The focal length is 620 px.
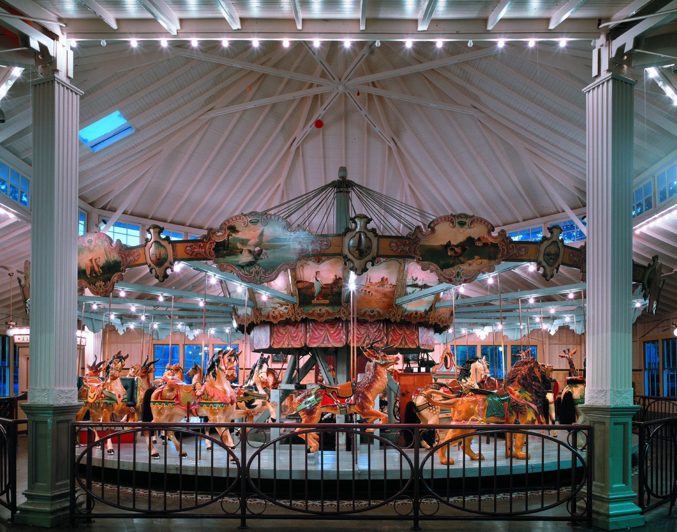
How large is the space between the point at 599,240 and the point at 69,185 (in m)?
6.24

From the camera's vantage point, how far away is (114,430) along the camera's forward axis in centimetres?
1224

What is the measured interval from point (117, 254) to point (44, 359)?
429cm

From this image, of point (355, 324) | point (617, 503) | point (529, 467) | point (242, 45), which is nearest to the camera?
point (617, 503)

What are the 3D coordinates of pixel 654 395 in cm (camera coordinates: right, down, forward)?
(1042, 427, 2065)

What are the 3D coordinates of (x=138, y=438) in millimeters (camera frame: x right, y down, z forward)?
(-4571, 3947, 14201)

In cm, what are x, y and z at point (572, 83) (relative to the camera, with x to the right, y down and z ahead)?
(489, -382, 1303)

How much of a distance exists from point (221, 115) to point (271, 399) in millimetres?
8683

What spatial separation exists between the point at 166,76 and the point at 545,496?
1238cm

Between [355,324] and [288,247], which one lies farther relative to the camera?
[355,324]

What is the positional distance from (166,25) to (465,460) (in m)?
8.07

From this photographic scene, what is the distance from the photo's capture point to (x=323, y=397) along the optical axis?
1014 cm

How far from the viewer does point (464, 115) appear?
17.2m

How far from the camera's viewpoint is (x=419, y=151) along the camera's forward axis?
18834 mm

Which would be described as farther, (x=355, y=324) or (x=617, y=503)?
(x=355, y=324)

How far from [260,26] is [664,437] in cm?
743

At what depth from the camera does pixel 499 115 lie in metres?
16.1

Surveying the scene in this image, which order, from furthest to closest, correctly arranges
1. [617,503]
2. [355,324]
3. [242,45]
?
[242,45]
[355,324]
[617,503]

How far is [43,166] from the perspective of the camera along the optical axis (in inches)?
279

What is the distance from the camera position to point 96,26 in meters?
7.56

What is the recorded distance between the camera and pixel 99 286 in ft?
36.9

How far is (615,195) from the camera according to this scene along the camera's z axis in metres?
7.25

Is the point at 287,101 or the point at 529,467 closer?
the point at 529,467
